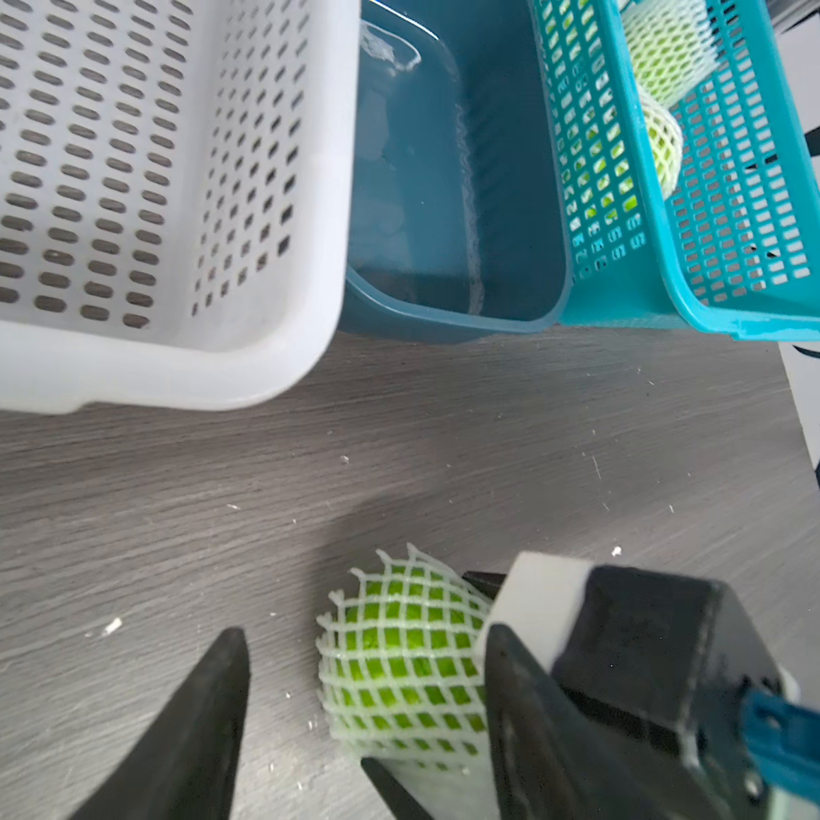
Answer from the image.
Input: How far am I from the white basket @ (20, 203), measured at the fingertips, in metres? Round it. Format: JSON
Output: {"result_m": 0.21}
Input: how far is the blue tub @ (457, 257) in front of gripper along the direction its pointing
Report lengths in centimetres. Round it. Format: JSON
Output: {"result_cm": 24}
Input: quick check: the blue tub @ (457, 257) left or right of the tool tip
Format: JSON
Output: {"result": "right"}
